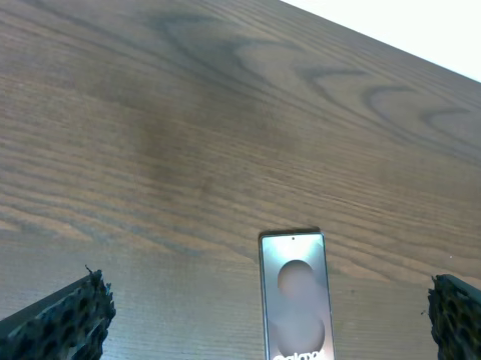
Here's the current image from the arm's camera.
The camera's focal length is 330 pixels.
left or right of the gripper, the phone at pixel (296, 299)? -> Right
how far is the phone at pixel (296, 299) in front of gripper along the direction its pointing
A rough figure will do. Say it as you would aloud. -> Nineteen centimetres
